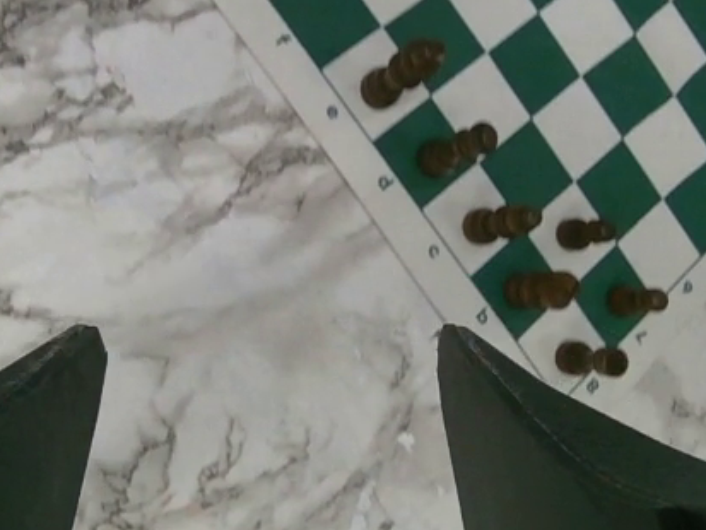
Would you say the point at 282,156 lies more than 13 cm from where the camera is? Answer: yes
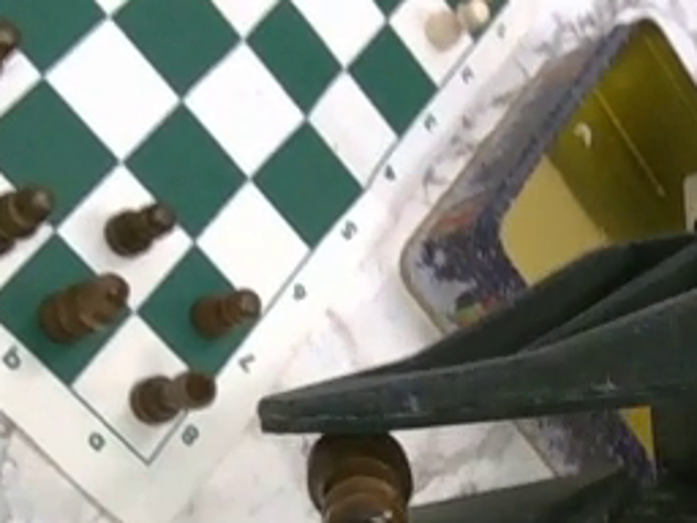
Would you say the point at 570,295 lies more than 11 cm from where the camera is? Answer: yes
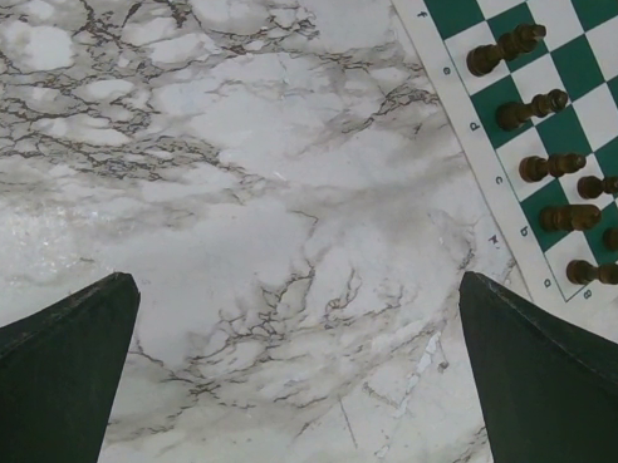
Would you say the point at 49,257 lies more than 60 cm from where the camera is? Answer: no
